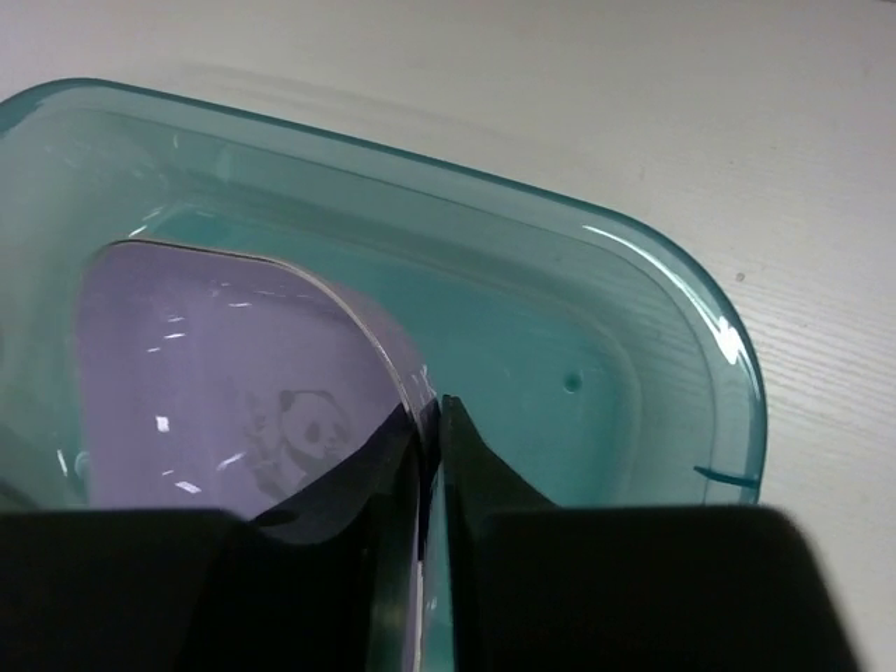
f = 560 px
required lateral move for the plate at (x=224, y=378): Left
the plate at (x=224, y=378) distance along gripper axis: 3.3cm
